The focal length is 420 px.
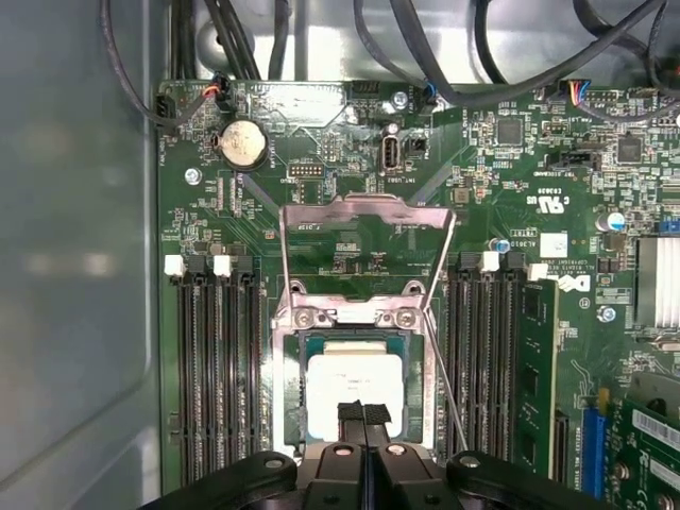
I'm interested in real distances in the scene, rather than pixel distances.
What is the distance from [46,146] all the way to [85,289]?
49 millimetres

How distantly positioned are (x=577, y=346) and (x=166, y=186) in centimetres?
21.2

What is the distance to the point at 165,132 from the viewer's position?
19.4 cm

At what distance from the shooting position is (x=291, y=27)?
0.688 feet

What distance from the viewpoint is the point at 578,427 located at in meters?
0.206

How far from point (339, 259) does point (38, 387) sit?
12.3 cm

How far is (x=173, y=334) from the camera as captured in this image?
0.644 feet

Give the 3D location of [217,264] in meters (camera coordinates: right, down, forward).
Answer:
(-0.052, 0.002, 0.179)

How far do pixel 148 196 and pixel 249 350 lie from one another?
0.277ft

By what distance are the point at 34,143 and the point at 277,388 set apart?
0.447 ft

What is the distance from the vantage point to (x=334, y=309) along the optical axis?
19.5 cm

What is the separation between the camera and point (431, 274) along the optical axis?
19.3 cm

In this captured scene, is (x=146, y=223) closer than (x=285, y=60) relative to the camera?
Yes

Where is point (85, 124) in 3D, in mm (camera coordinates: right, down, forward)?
(-87, -46, 142)

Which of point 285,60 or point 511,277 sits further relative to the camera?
point 285,60

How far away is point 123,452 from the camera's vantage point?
174mm

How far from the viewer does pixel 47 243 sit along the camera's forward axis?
123 mm

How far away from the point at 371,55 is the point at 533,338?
156mm

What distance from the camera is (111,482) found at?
165mm

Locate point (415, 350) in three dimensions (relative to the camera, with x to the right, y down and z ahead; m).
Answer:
(0.036, 0.042, 0.199)
